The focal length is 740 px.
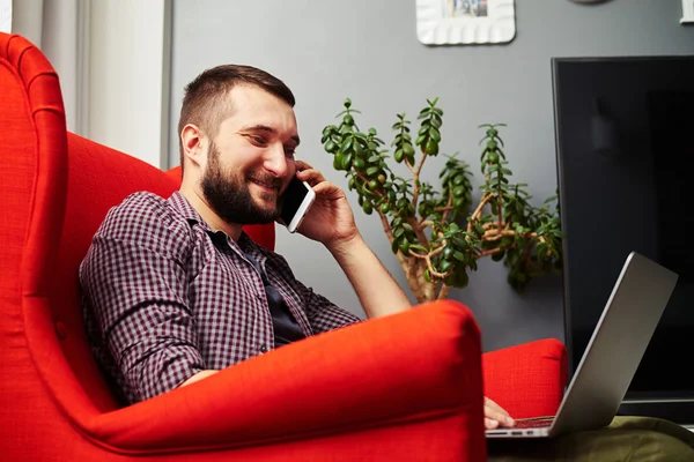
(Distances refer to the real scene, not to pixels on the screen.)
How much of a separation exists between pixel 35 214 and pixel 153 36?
1.63 metres

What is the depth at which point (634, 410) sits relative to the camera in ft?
6.51

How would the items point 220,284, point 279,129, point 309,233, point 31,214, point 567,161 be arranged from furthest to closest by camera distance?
point 567,161 > point 309,233 > point 279,129 > point 220,284 > point 31,214

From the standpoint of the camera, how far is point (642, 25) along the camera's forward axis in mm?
2490

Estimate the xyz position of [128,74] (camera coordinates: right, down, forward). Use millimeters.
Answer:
(-705, -507, 2396)

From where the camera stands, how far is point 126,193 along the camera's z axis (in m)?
1.33

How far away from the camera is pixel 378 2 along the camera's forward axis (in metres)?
2.50

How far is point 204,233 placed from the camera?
1224mm

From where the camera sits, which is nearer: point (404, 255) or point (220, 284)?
point (220, 284)

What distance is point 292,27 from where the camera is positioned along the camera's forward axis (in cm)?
250

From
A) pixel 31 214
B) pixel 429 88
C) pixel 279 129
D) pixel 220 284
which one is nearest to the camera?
pixel 31 214

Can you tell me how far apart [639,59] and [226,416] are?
5.81ft

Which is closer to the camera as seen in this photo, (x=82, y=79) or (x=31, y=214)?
(x=31, y=214)

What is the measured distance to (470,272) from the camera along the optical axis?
240 cm

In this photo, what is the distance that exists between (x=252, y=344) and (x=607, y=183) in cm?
131

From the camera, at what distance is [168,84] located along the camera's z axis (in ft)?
8.09

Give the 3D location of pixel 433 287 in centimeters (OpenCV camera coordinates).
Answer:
(25, 16, 212)

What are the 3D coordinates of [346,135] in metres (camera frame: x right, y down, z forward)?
(0.00, -0.27, 2.08)

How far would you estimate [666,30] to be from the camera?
2486 millimetres

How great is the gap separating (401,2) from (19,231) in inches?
72.8

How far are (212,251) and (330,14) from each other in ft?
4.98

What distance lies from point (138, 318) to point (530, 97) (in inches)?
72.1
